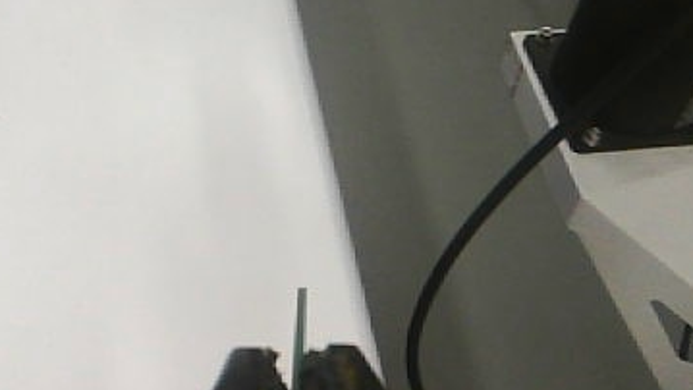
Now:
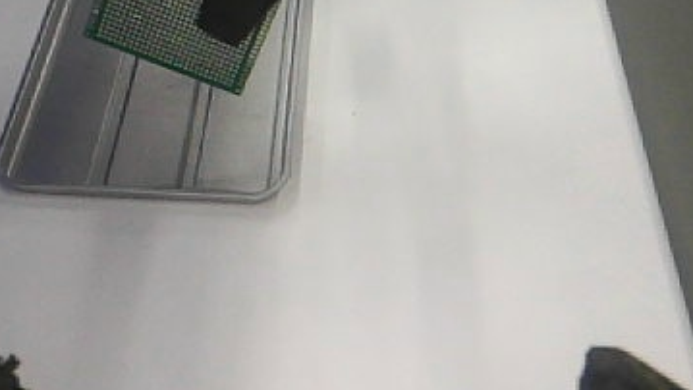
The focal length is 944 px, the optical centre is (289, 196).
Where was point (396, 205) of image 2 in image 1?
[42, 223]
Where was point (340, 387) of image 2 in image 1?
out of view
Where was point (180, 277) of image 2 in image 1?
out of view
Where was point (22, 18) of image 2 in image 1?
out of view
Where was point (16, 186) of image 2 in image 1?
out of view
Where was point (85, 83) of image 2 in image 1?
out of view
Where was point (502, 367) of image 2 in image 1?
out of view
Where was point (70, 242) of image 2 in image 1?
out of view
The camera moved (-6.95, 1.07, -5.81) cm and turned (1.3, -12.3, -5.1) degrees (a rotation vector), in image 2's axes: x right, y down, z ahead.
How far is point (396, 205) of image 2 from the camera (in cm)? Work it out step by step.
Match in image 1: (42, 223)
Lens distortion: small
Corrected for the turn = (42, 223) rotated by (-1.3, 12.3, 5.1) degrees = (247, 231)
Parallax in x = 247 − 396 = -149 px
Pixels from centre = 247 − 289 = -42 px
Depth = (focal length × move right − pixels from centre × move ahead) / parallax = (944 × (-6.95) − (-42) × (-5.81)) / (-149) = (-6560.8 − 244.02) / (-149) = -6804.82 / (-149) = 45.7 cm
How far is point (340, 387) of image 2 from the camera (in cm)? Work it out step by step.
Match in image 1: out of view, so can't triangulate
Estimated depth ≈ 39.7 cm
